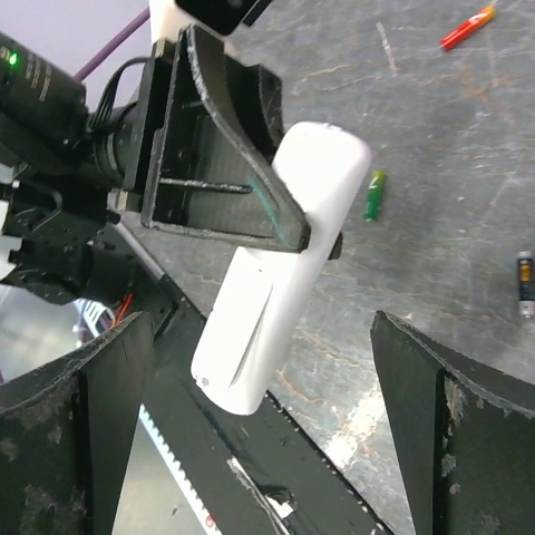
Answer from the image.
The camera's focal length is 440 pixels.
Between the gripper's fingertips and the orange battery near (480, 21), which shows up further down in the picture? the gripper's fingertips
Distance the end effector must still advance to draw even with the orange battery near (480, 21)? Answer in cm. about 28.8cm
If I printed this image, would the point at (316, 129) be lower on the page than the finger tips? no
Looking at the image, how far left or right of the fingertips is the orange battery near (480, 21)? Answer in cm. 17.7cm to the right
